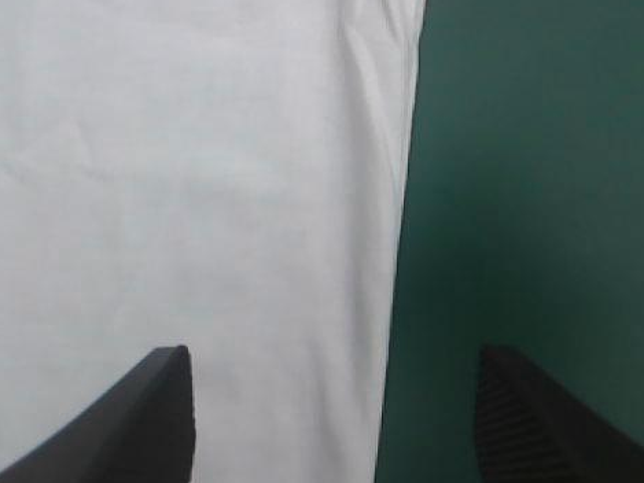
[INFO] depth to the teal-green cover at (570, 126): 7.7 inches
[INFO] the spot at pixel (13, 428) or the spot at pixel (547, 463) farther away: The spot at pixel (13, 428)
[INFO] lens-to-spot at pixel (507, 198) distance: 7.8 inches
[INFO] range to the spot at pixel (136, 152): 8.7 inches
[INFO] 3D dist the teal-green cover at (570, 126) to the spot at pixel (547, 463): 5.1 inches
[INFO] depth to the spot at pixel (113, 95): 8.7 inches
